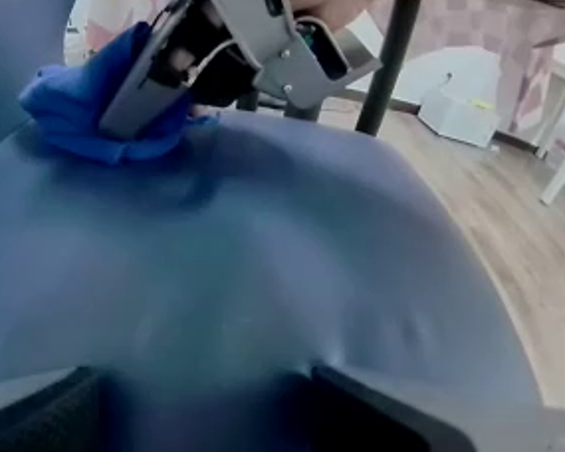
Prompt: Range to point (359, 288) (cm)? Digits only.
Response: 15.5

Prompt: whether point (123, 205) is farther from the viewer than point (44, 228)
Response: yes

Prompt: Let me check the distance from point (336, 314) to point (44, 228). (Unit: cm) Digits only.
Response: 15.5

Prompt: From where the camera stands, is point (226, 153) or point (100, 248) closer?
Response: point (100, 248)

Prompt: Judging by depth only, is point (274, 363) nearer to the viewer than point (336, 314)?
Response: yes

